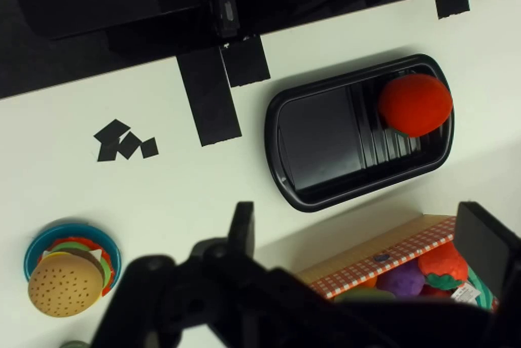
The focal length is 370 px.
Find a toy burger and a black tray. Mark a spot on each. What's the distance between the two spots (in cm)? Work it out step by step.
Toy burger: at (65, 285), depth ≈ 37.6 cm
Black tray: at (320, 139), depth ≈ 48.1 cm
Offset across the image ≈ 31.0 cm
Depth offset = 48.1 - 37.6 = 10.5 cm
Total distance = √(offset across the image² + depth offset²) = √(31.0² + 10.5²) = 32.7 cm
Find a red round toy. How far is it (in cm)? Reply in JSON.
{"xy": [415, 105], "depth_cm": 43.2}
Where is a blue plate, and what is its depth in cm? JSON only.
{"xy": [37, 244], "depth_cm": 41.9}
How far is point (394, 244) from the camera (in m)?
0.484
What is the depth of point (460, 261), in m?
0.429
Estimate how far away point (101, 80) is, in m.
0.408
